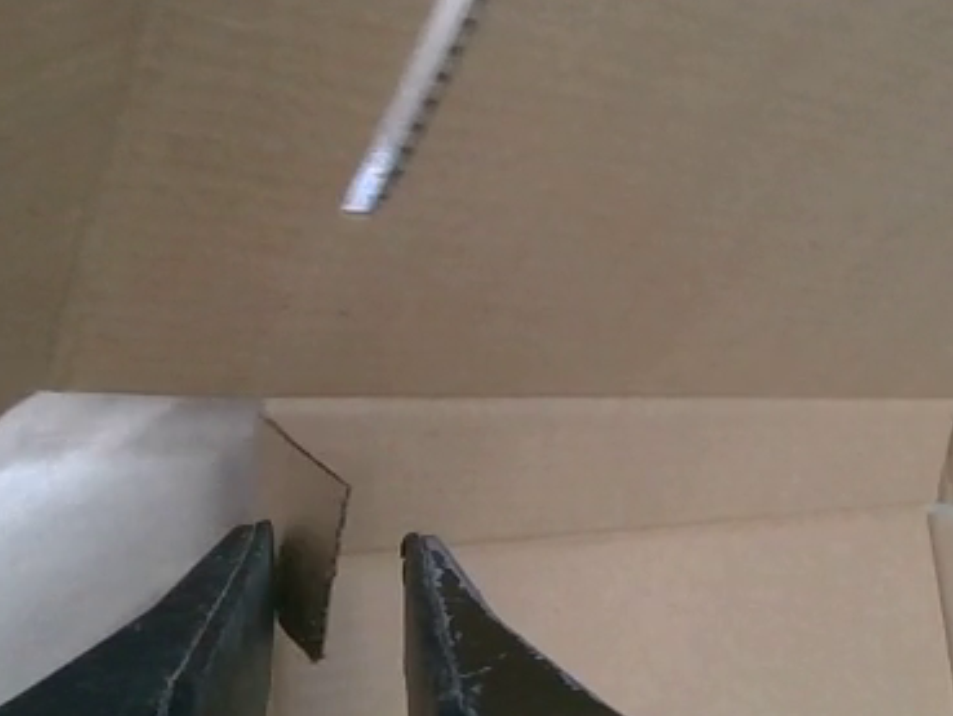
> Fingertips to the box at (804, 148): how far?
9.9 centimetres
